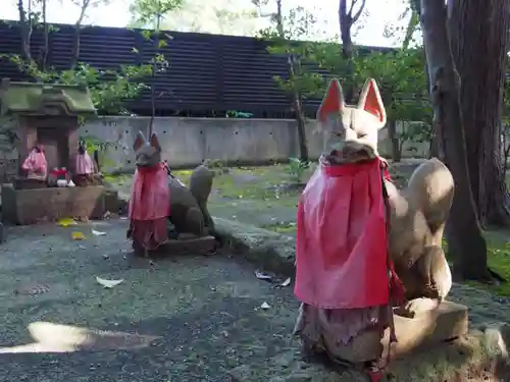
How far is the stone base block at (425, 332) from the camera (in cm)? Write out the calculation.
Edge pixels: (395, 335), (468, 314)
True span ≈ 33.0 cm
Span in pixels = √((468 - 395)² + (335 - 314)²) = 76 px
Focal length ≈ 570 px
Depth = focal length × true span / span in pixels = 570 × 33.0 / 76 = 247.5 cm
